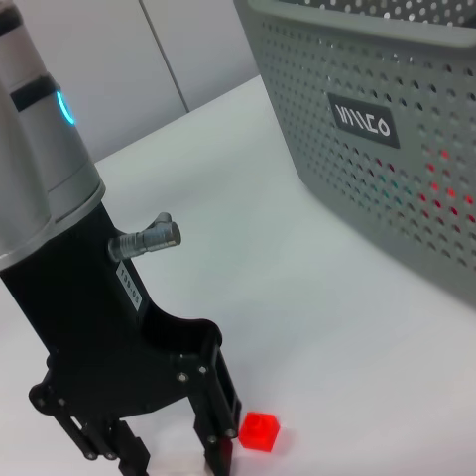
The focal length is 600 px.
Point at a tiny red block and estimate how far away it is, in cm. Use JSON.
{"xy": [259, 430], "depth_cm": 29.7}
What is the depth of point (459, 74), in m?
0.221
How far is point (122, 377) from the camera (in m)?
0.239
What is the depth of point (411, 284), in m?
0.346
